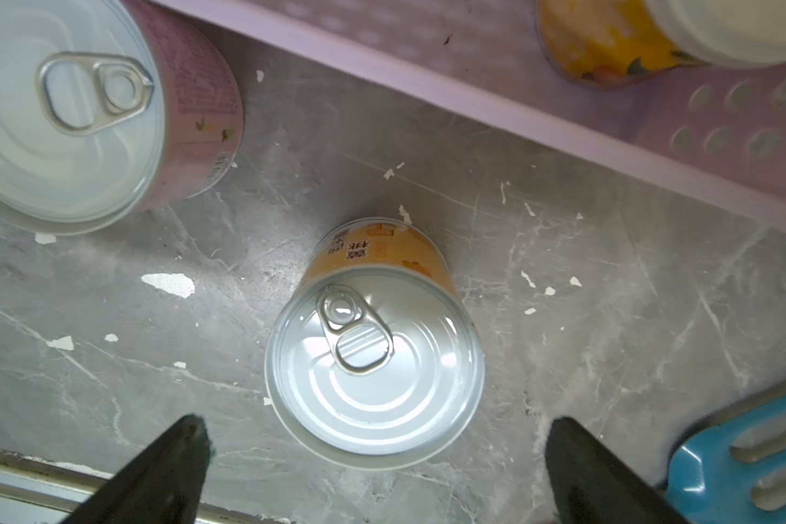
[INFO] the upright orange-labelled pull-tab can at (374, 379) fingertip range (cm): 3.5
